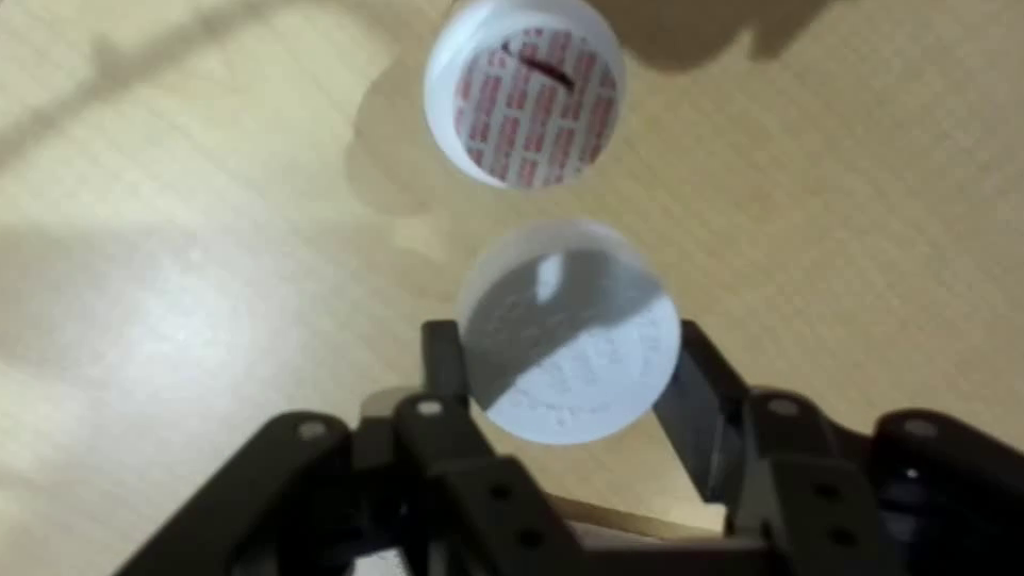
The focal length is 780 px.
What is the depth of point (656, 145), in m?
0.261
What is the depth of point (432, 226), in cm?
27.4
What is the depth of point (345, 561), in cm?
11.9
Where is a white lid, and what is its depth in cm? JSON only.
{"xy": [567, 315], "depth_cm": 15.0}
